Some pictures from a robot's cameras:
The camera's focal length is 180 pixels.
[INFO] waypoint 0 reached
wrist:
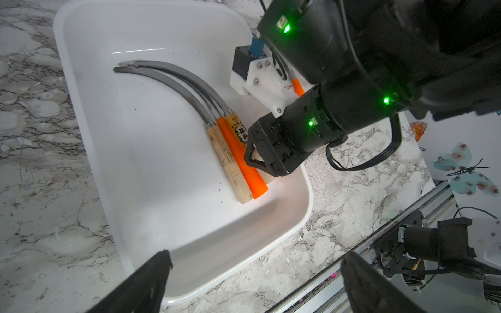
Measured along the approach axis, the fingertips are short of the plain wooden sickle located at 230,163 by 18.8 cm.
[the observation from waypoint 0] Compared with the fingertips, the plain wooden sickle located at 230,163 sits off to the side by 3.4 cm left.
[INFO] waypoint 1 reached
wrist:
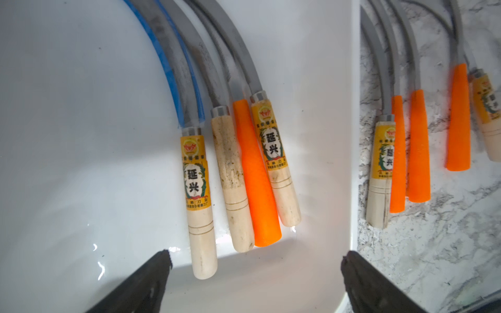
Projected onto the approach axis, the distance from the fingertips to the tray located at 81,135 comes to 7.9 cm.
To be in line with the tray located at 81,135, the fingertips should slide 14.5 cm left.
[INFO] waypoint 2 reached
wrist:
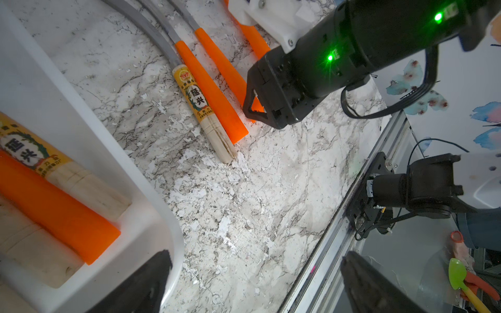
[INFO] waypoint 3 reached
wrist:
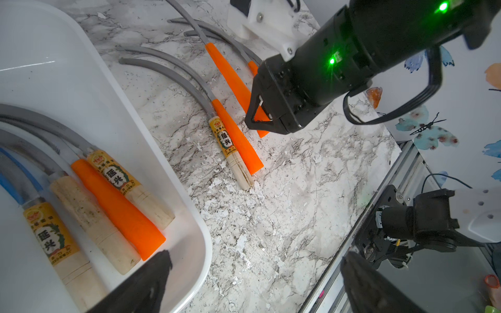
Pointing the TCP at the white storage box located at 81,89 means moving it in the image up.
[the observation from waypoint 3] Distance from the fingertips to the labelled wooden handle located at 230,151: 21.1 cm.
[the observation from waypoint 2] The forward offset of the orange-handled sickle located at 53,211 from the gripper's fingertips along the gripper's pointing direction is 4.8 cm.
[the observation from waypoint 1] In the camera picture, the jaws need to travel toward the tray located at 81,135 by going up.
